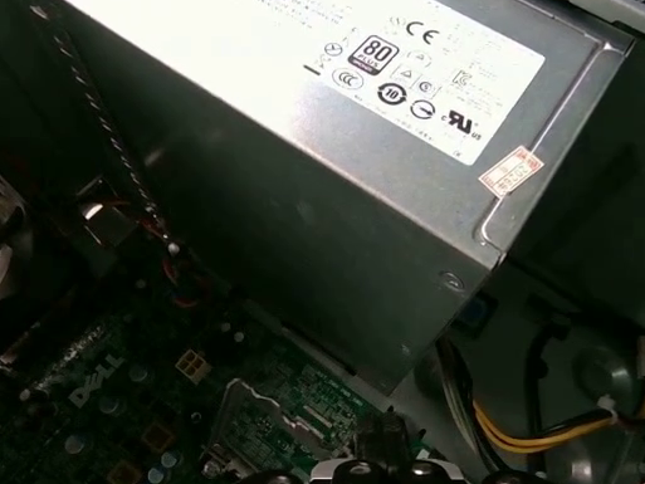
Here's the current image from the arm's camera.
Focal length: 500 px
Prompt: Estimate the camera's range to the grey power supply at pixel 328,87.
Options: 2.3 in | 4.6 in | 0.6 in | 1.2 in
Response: 4.6 in

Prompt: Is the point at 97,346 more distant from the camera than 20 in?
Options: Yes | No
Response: No

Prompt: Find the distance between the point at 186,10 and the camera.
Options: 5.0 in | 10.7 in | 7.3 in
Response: 5.0 in

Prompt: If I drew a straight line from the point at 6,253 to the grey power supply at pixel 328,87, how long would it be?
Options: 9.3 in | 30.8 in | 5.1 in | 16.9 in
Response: 5.1 in

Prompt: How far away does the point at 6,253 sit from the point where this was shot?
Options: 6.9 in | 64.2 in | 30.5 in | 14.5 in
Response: 6.9 in

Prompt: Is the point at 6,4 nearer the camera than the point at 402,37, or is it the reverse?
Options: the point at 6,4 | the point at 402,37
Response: the point at 402,37

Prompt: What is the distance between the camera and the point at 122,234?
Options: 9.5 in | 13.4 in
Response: 9.5 in

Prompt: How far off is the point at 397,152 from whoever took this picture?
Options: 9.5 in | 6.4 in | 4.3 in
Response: 4.3 in

